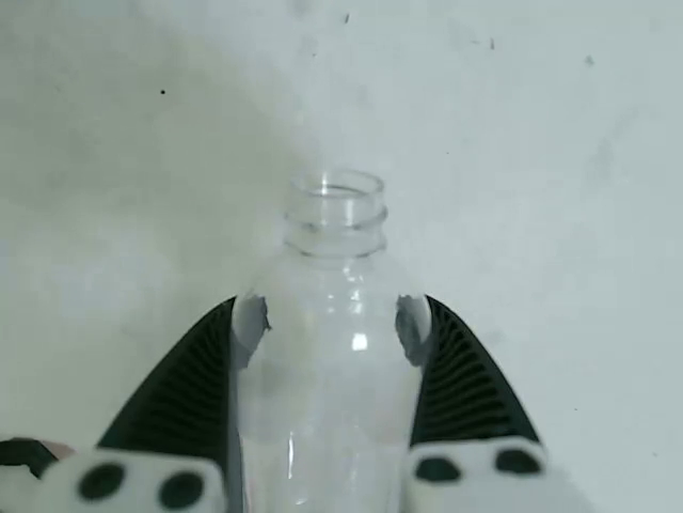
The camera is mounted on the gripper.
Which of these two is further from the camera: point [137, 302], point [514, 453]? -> point [137, 302]
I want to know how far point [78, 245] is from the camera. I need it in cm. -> around 15.2 cm
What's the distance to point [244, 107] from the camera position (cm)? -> around 14.4 cm
